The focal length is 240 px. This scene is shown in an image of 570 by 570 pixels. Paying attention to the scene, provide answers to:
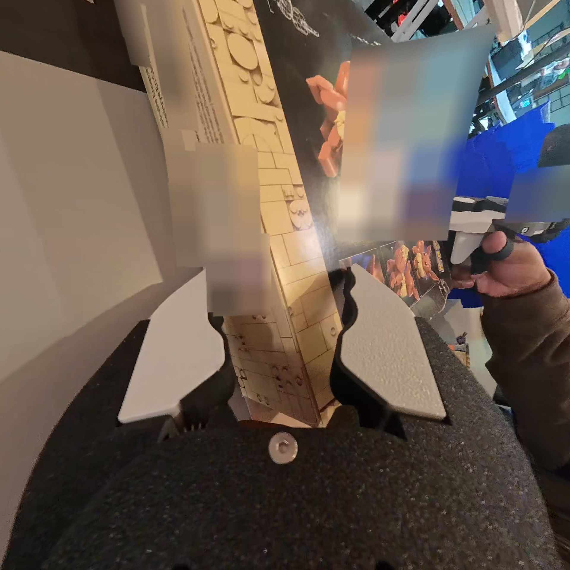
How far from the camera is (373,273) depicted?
6.43 inches

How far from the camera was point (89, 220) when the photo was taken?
12.9 centimetres

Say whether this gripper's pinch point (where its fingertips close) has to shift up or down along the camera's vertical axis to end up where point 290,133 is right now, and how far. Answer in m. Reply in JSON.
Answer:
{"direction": "up", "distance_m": 0.071}

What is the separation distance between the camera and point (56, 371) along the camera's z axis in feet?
0.373

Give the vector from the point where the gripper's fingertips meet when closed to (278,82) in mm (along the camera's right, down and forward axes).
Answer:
(-2, -98, -17)

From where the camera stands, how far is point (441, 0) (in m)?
1.655

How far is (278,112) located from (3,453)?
19.8cm

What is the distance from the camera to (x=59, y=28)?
131mm

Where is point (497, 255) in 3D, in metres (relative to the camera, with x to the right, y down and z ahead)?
(0.232, -0.033, 0.262)

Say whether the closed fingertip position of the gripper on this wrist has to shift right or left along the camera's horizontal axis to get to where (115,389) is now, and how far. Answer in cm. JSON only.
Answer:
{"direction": "left", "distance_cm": 4.5}

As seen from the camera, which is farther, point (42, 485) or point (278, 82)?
point (278, 82)

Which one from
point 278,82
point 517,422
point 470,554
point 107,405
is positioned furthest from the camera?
point 517,422

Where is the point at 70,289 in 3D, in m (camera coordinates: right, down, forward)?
(-0.108, 0.002, 0.120)

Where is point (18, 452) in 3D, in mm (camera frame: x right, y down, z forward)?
(-115, 72, 103)

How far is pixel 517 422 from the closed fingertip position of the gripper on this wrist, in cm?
54.6

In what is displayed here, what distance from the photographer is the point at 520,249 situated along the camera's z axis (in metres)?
0.270

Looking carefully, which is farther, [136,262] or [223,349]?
[136,262]

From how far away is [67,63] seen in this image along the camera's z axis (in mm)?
131

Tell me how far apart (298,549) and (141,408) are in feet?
0.151

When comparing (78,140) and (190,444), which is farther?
(78,140)

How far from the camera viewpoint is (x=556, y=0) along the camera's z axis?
1.114ft

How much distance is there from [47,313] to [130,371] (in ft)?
0.270

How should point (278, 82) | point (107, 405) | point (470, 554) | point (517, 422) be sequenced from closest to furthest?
point (470, 554) → point (107, 405) → point (278, 82) → point (517, 422)

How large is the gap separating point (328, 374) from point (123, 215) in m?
0.146

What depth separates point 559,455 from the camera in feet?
1.280

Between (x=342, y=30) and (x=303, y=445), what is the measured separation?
0.859 ft

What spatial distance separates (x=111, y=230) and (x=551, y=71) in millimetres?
7502
